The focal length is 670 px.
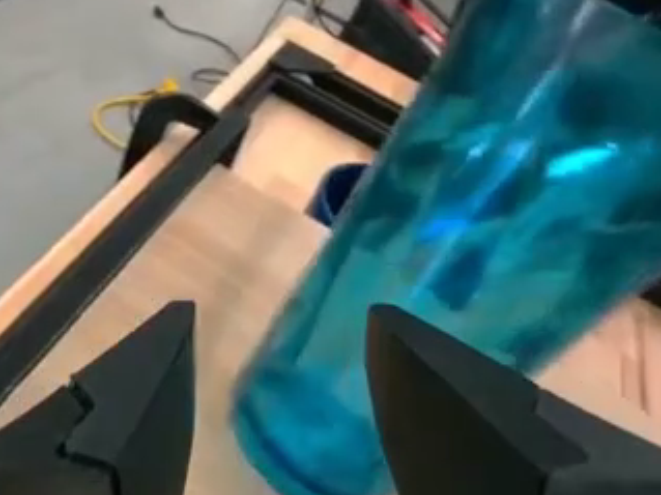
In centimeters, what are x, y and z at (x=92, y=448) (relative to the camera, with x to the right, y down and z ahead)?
(-2.2, 1.8, 5.9)

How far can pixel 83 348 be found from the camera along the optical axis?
23.3 cm

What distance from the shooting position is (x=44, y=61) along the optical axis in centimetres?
191.9

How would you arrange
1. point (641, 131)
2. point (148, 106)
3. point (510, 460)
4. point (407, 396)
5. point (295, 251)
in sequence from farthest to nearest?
1. point (148, 106)
2. point (295, 251)
3. point (641, 131)
4. point (407, 396)
5. point (510, 460)

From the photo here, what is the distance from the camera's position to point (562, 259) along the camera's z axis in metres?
0.175

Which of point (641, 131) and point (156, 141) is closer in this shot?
point (641, 131)

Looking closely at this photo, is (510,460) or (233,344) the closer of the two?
(510,460)

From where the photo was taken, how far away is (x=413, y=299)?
0.187 meters

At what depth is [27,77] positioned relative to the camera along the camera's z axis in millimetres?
1839

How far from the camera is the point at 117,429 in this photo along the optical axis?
0.207 ft

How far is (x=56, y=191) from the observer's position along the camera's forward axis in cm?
161.7

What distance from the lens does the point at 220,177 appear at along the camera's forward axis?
33.0 cm

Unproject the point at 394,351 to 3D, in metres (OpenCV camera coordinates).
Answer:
(0.008, 0.014, 0.095)

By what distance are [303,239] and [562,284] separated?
0.165 m

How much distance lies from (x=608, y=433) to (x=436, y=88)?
0.130 metres

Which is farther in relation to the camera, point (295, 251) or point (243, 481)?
point (295, 251)

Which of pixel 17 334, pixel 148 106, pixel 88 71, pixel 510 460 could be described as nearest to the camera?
pixel 510 460

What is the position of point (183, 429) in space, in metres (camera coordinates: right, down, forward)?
(-0.020, 0.024, 0.089)

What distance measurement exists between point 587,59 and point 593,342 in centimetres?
50.1

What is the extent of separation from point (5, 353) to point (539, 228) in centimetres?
17.0

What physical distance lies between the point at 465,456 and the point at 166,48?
7.670 ft

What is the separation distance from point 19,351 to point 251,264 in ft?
0.367

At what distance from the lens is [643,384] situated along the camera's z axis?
60.8cm
